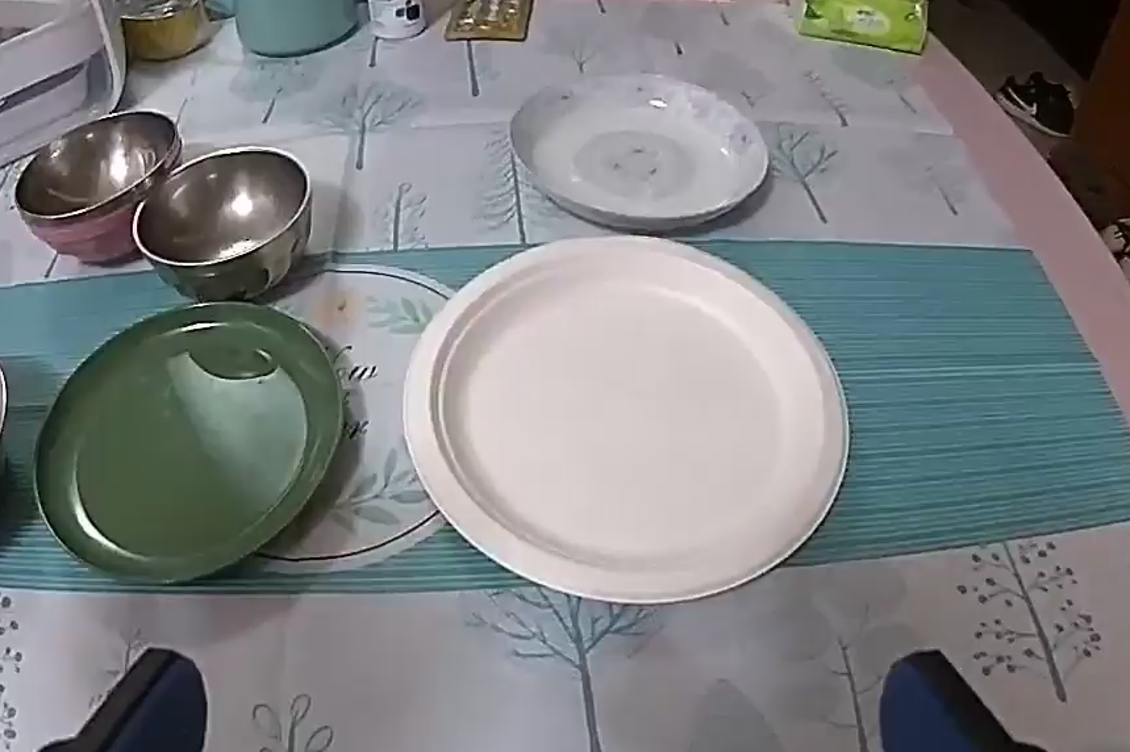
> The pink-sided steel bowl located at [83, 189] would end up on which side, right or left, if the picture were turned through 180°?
right
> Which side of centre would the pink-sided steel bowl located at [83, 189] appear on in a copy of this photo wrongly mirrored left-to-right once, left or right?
right
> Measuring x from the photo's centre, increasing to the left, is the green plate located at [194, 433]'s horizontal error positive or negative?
positive
